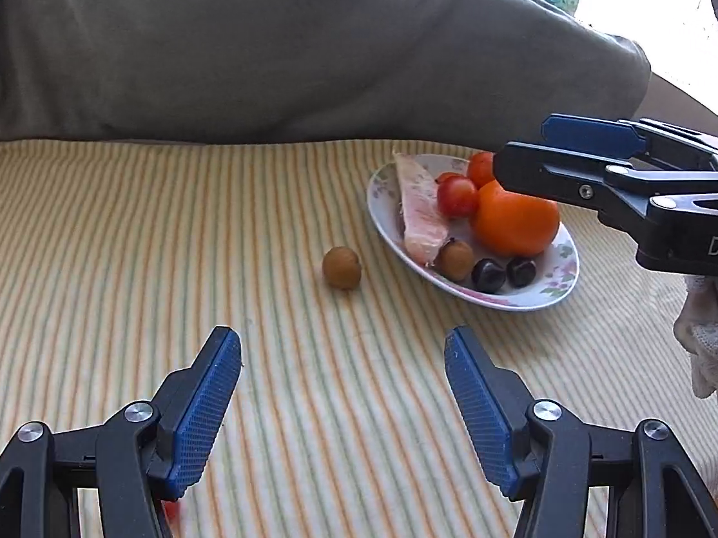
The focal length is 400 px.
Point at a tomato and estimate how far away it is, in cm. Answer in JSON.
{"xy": [456, 196], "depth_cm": 27.4}
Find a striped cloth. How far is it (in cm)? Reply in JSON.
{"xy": [51, 278], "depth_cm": 20.6}
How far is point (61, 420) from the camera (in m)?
0.14
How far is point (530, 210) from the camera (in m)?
0.27
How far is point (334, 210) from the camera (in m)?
0.31
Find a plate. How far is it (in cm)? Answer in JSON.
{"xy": [560, 263], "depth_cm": 27.9}
